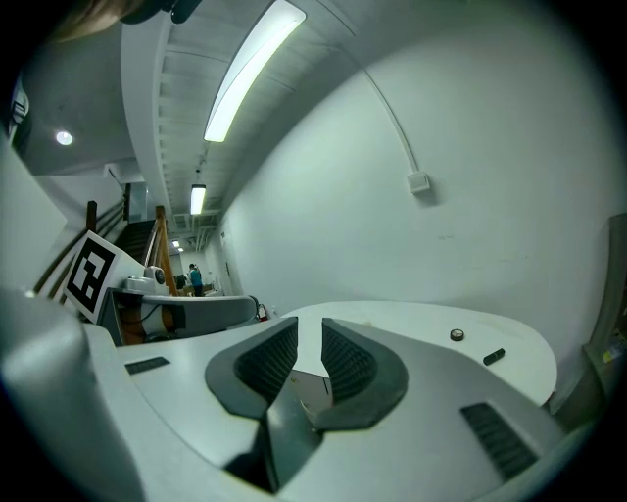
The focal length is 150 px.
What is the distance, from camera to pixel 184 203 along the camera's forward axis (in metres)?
2.515

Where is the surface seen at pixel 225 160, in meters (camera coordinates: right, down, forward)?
(-1.249, -1.280, 1.830)

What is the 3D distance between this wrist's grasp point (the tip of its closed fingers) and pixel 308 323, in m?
0.743

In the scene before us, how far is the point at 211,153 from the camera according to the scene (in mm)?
1582

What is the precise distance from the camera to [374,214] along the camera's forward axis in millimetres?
772

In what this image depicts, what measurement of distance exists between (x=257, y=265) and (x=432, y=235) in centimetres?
196.2

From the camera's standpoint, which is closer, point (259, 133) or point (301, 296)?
point (301, 296)

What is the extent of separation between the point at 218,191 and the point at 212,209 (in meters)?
0.691

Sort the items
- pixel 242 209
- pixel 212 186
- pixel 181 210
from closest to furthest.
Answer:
pixel 242 209 < pixel 212 186 < pixel 181 210

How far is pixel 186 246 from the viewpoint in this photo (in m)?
4.204

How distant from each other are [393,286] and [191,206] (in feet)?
9.957

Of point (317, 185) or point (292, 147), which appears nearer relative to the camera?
point (317, 185)

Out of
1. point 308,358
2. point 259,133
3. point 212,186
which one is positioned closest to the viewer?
point 308,358

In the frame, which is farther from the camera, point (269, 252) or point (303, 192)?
point (269, 252)

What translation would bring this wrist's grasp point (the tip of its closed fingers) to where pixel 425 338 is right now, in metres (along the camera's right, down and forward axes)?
(0.425, 0.280, 0.302)

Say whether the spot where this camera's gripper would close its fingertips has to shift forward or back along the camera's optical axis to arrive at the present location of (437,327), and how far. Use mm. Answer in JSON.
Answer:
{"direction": "forward", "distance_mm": 326}

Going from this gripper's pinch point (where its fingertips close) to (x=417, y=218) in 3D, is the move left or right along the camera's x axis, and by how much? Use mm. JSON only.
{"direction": "right", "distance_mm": 521}

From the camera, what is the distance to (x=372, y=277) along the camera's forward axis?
0.832 meters

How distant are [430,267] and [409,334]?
34.0cm

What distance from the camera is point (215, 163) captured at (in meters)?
1.806

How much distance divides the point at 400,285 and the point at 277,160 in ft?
4.808

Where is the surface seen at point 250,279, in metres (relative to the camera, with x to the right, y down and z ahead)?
(-0.983, 0.534, 2.288)

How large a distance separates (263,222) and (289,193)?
59.5 centimetres

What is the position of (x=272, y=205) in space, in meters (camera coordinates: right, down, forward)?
(-0.393, -0.434, 1.485)

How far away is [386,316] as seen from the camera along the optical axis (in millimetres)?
638

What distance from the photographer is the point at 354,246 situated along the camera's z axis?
897 mm

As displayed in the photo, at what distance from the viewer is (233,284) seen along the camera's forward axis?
3193 mm
